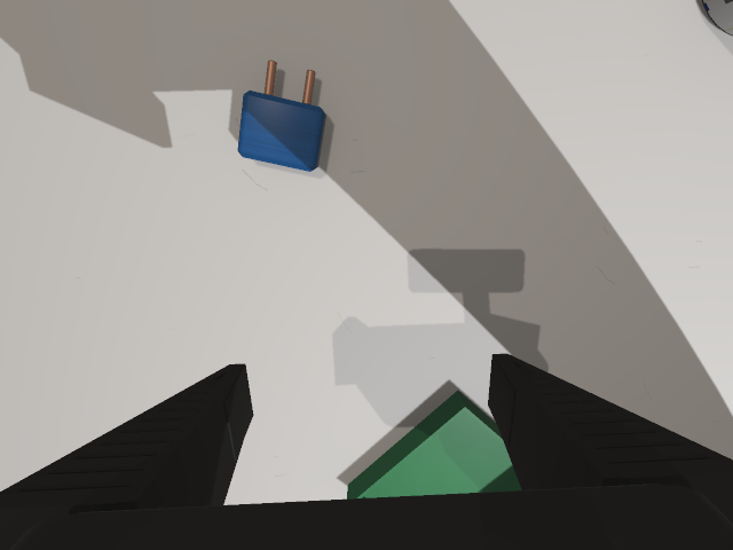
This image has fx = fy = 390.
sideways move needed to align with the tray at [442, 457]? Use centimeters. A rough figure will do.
Measured sideways from the fingers, the position of the tray is 5 centimeters to the right.

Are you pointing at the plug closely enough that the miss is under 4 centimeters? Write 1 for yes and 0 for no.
0

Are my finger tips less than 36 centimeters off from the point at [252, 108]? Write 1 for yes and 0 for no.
1

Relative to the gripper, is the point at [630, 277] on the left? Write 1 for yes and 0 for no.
0

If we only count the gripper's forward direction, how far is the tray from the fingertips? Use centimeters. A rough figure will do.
For the fingertips to be even with the tray, the arm must advance 12 centimeters.

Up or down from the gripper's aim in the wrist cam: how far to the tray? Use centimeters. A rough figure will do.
In the gripper frame, the vertical correction needed to align with the tray is 15 centimeters down.

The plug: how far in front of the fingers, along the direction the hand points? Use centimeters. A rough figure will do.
Along where the gripper points, the separation between its tips and the plug is 11 centimeters.

